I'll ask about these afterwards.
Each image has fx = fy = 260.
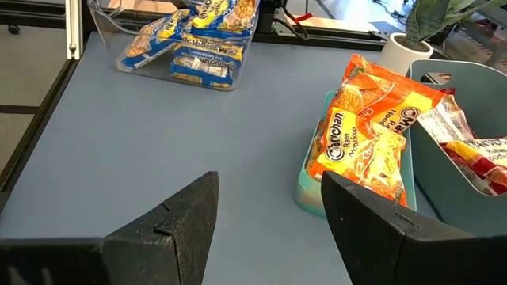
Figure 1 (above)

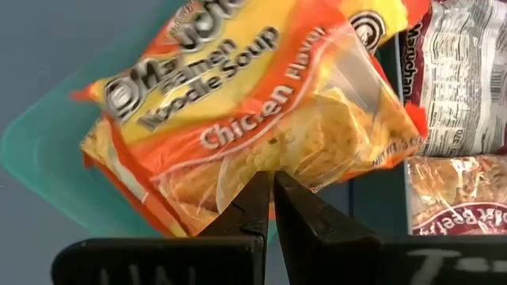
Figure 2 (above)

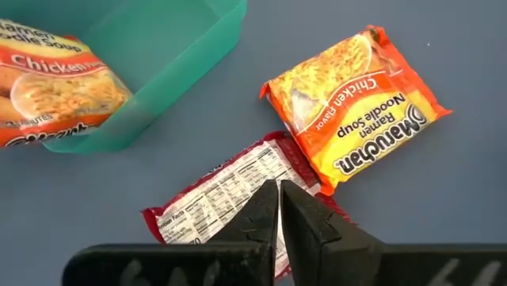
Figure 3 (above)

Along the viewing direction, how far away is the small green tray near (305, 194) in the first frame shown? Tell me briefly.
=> Depth: 305 millimetres.
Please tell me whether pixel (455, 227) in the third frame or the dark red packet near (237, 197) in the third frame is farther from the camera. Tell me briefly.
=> That's pixel (455, 227) in the third frame.
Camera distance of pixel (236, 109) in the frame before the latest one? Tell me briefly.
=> 109 millimetres, roughly.
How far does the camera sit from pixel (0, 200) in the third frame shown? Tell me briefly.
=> The camera is 225 millimetres from pixel (0, 200) in the third frame shown.
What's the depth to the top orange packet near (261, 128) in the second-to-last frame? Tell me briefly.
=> Approximately 108 millimetres.
